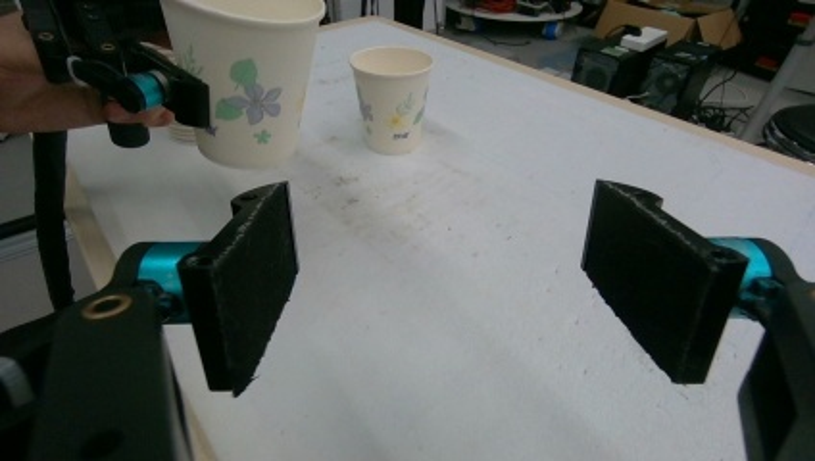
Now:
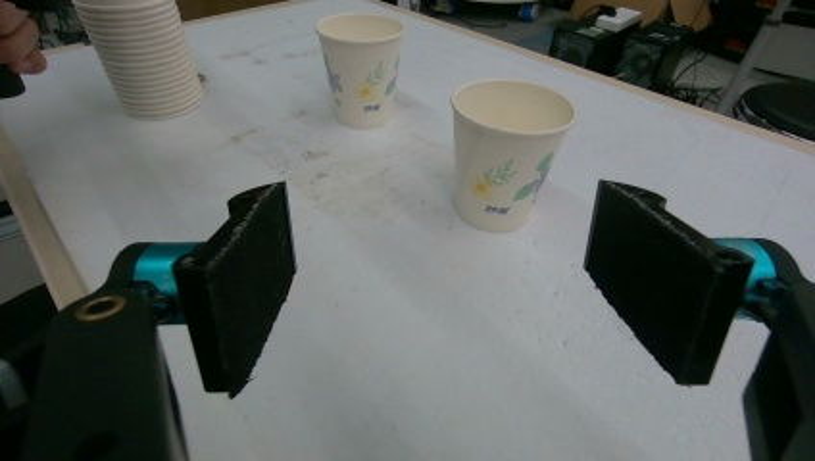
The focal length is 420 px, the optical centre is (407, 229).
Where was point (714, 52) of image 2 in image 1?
[743, 70]
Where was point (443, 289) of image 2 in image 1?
[467, 314]
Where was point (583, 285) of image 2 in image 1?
[602, 314]
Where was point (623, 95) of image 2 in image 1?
[647, 123]
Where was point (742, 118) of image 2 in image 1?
[772, 141]
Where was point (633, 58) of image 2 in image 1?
[658, 77]
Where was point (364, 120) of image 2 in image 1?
[393, 147]
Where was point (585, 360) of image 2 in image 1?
[604, 389]
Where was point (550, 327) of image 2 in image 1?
[571, 355]
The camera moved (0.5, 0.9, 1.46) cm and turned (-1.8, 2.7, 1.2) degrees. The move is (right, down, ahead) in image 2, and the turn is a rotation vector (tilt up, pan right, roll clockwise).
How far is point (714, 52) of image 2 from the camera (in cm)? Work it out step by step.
Match in image 1: (743, 70)
Lens distortion: small
With the camera's turn undone = (743, 70) rotated by (1.8, -2.7, -1.2) degrees = (712, 54)
Parallax in x = 712 - 714 = -2 px, too small to triangulate
Estimated depth ≈ 230.7 cm
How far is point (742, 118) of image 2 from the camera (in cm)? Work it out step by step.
Match in image 1: (772, 141)
Lens distortion: small
With the camera's turn undone = (772, 141) rotated by (1.8, -2.7, -1.2) degrees = (739, 124)
Parallax in y = 124 - 118 = 6 px, too small to triangulate
Estimated depth ≈ 97.7 cm
